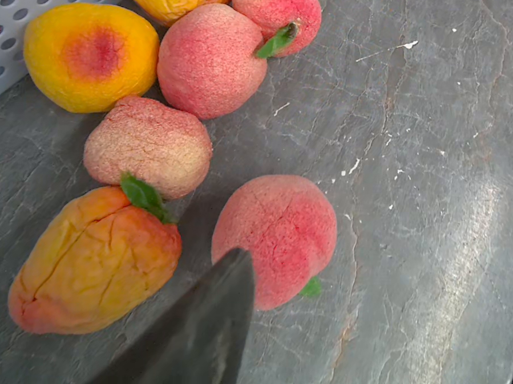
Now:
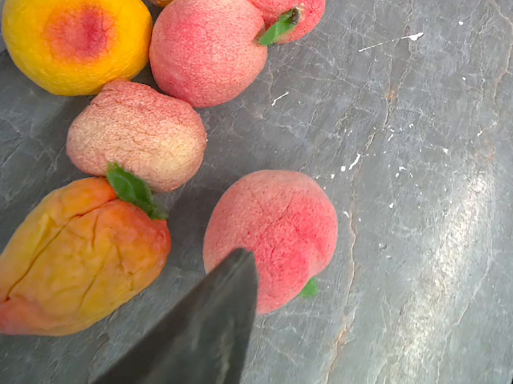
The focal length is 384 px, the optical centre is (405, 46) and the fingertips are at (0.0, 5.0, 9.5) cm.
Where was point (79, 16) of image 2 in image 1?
[92, 38]
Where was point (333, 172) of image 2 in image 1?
[334, 177]
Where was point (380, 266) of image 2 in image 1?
[382, 265]
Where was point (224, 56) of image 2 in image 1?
[224, 68]
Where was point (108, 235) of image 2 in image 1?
[123, 238]
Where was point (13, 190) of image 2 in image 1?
[36, 202]
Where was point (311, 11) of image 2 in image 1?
[308, 25]
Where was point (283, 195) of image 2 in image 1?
[283, 196]
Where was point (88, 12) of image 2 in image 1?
[100, 34]
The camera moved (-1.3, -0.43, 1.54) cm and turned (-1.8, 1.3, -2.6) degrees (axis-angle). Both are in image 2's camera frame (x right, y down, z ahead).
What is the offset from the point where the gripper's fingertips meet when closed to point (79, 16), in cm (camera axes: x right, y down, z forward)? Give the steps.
Same point in image 1: (92, 38)
Lens distortion: small
With the camera's turn undone = (92, 38) rotated by (1.8, -1.3, 2.6) degrees = (78, 11)
Disparity in y = 11 − 16 = -5 px, too small to triangulate
Estimated depth ≈ 21.3 cm
Right of the camera = (x − centre x) × depth / focal length = (79 − 405) × 21.3 / 384 = -18.1 cm
Down from the camera = (y − centre y) × depth / focal length = (16 − 46) × 21.3 / 384 = -1.7 cm
Offset = (right, down, depth) − fingertips = (-18.1, -1.7, 21.3) − (0.0, 5.0, 9.5) = (-18.1, -6.7, 11.8) cm
Is that point where the fingertips would close? no
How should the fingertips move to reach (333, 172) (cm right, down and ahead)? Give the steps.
Same point in image 1: (334, 177)
Lens distortion: small
With the camera's turn undone = (334, 177) rotated by (1.8, -1.3, 2.6) degrees = (320, 161)
Disparity in x = 320 − 333 = -13 px
Pixels from centre = 320 − 405 = -85 px
Depth = (focal length × move right − pixels from centre × move ahead) / disparity = (384 × (-1.3) − (-85) × 1.54) / (-13) = (-499.2 − (-130.9)) / (-13) = -368.3 / (-13) = 28.3 cm
Right of the camera ≈ -5.3 cm
Down from the camera ≈ 8.7 cm
Offset = (right, down, depth) − fingertips = (-5.3, 8.7, 28.3) − (0.0, 5.0, 9.5) = (-5.3, 3.7, 18.8) cm
Is that point where the fingertips would close? no
